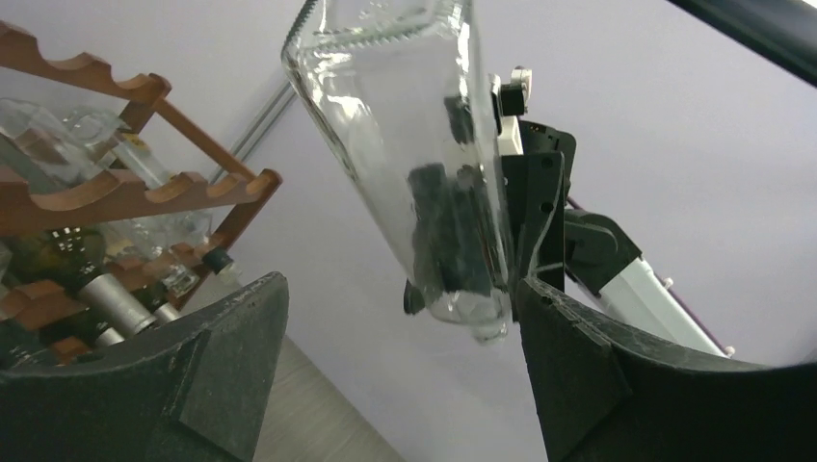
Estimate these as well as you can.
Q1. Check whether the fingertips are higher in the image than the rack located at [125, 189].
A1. no

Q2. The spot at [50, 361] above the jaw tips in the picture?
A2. no

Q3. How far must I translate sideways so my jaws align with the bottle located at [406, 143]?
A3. right by 0.2 centimetres

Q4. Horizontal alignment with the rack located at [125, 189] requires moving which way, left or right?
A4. left

